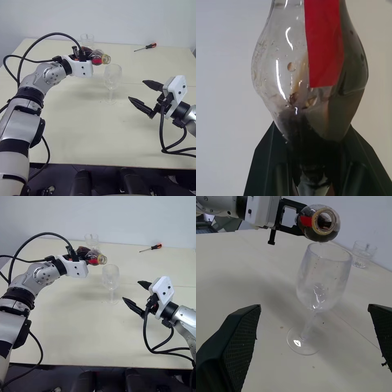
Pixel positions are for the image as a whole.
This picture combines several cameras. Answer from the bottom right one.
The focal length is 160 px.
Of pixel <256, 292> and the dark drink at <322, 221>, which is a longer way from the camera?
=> pixel <256, 292>
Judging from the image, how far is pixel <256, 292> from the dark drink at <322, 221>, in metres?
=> about 0.228 metres
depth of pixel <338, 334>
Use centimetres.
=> about 31.2 centimetres
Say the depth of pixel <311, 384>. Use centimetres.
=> about 23.0 centimetres
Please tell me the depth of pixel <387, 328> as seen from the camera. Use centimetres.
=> about 8.1 centimetres
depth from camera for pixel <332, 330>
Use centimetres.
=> about 31.8 centimetres
